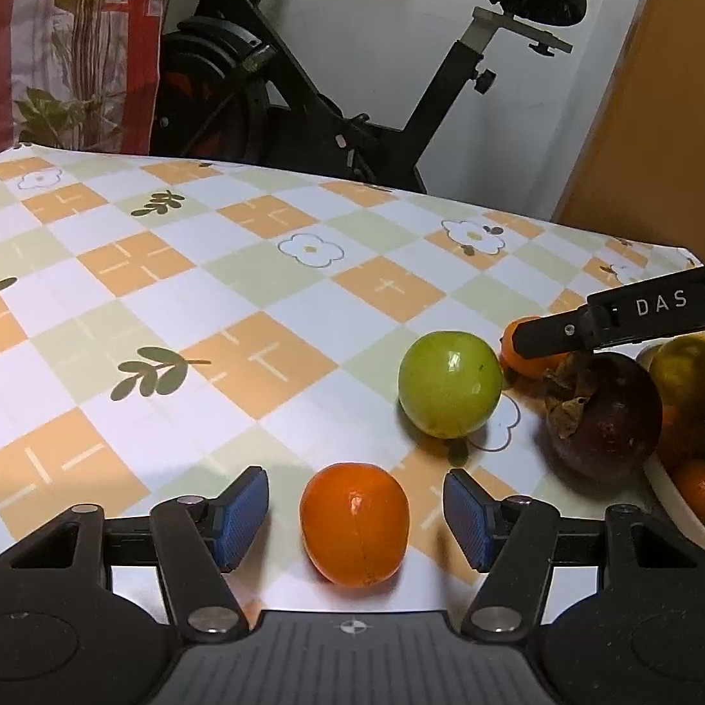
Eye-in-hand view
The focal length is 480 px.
Input: Give your best guess for how wide the green apple is.
Options: 18 mm | 28 mm | 45 mm | 72 mm
Output: 45 mm
Input: What is the true 3D distance from the dark purple fruit at (605, 404) to the exercise bike at (219, 64)?
Options: 2175 mm | 263 mm | 1075 mm | 532 mm
Output: 1075 mm
Input: whats closer to the camera the green apple or the lemon at (691, 372)
Options: the green apple | the lemon
Output: the green apple
Input: Of the exercise bike and the dark purple fruit at (605, 404), which sits deeper in the scene?
Options: the exercise bike | the dark purple fruit
Output: the exercise bike
